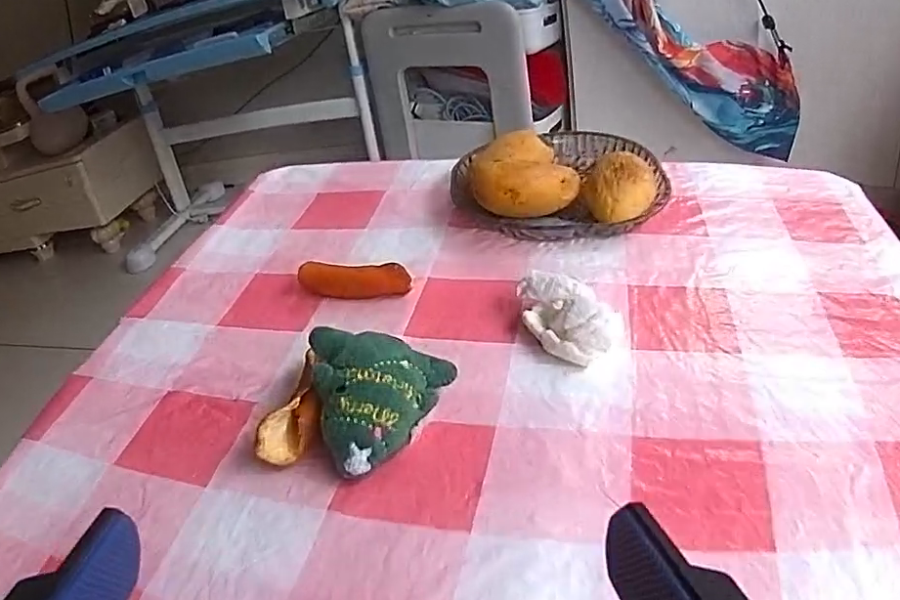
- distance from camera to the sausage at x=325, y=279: 13.4 in
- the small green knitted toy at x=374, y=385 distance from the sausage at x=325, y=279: 4.6 in
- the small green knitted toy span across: 1.9 in
